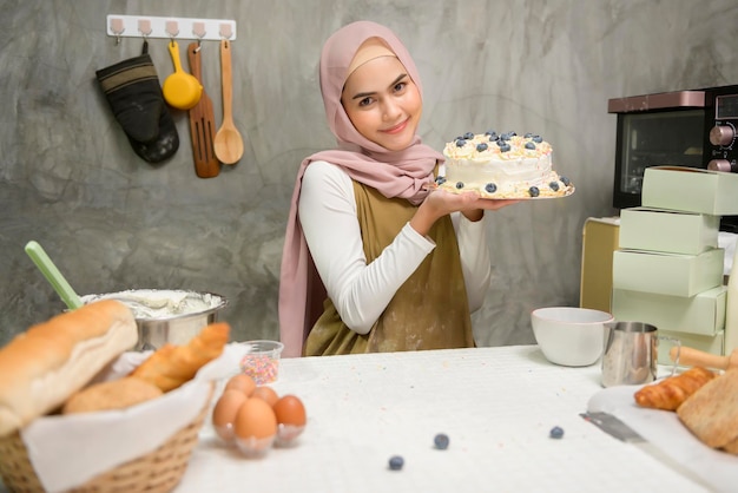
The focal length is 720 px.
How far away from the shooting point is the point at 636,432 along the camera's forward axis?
93 cm

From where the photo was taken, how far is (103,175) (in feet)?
7.26

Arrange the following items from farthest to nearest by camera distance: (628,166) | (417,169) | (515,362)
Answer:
(628,166), (417,169), (515,362)

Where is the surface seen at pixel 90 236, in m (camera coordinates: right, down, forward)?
(-0.86, -0.03, 2.23)

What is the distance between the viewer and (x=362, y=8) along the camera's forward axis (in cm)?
232

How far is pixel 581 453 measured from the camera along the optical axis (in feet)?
2.92

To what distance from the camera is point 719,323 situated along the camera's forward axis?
122 cm

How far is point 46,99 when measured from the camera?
215 cm

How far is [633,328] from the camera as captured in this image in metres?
1.20

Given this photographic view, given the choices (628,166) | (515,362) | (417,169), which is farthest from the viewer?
(628,166)

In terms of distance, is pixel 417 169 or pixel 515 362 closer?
pixel 515 362

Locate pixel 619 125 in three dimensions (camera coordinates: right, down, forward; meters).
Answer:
(0.78, -0.38, 2.25)

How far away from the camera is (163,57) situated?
219cm

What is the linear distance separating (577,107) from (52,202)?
1.77 m

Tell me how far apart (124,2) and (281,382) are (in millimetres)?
1491

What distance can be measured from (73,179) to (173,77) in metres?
0.44

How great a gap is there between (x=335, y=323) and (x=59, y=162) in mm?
1051

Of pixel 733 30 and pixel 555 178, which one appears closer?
pixel 555 178

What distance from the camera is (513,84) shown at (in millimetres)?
2484

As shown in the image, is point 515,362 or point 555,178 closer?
point 515,362

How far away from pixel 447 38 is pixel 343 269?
1.14 meters

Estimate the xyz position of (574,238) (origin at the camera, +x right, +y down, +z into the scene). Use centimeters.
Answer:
(75, -3, 263)

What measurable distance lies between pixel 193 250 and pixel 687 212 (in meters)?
1.52
